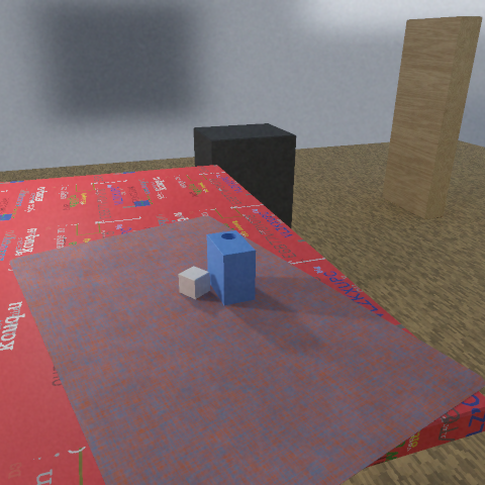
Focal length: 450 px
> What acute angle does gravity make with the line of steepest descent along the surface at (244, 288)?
0°.
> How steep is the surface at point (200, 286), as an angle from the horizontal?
90°.
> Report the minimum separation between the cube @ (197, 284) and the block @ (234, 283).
0.5 centimeters.
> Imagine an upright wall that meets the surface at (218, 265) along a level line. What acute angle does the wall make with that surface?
0°.
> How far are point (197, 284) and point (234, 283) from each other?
4.6 centimeters.
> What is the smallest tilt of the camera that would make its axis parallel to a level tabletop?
24°.
